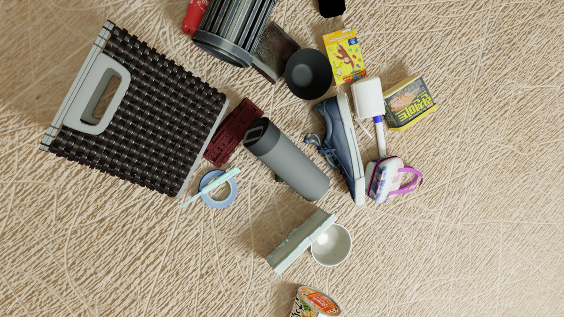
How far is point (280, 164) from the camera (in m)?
0.92
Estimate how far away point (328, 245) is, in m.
1.03
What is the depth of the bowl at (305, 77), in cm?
99.6
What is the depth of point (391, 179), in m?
1.07
